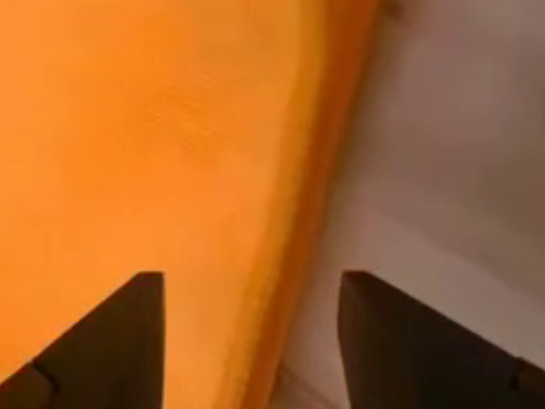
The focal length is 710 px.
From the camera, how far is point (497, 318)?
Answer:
12.6 centimetres
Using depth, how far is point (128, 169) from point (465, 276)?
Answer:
7.9 centimetres
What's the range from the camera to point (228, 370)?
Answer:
15.2 centimetres
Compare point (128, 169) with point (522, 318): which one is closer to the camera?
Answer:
Point (522, 318)
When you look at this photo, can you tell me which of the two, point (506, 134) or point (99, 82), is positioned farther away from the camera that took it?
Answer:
Point (99, 82)
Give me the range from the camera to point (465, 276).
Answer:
12.8 centimetres
